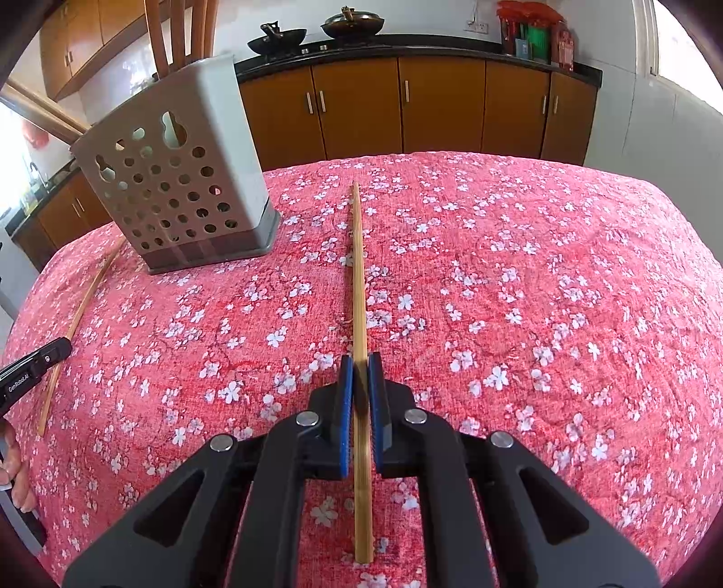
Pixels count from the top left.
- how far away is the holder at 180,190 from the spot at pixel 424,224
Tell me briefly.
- It's about 17.5cm.
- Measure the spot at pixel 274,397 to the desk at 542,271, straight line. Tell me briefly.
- About 17.8cm, straight-line.
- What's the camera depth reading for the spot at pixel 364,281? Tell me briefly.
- Maybe 16.2cm.
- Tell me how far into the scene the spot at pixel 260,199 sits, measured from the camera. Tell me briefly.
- 18.9cm, roughly.
